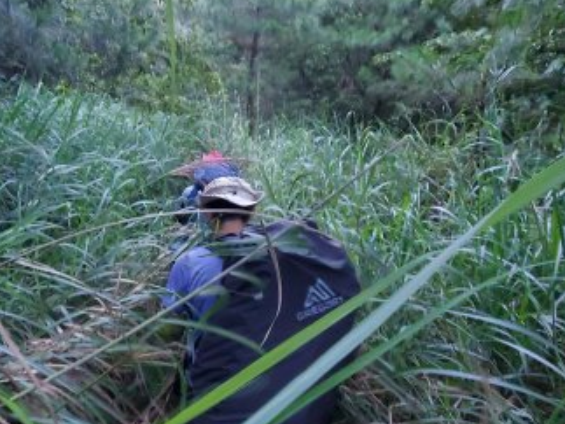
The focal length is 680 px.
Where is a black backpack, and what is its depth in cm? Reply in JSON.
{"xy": [266, 319], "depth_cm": 203.1}
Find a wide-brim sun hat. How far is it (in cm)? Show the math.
Location: (231, 191)
Edge pixels: (202, 190), (263, 195)
Apparent size = √((263 − 202)² + (195 − 190)²) = 61 px
Real size ≈ 22.8 cm
Depth = focal length × real size ÷ apparent size = 680 × 22.8 ÷ 61 = 254.2 cm
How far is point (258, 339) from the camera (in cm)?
201.9
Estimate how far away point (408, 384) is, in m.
2.155
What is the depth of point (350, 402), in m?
2.118
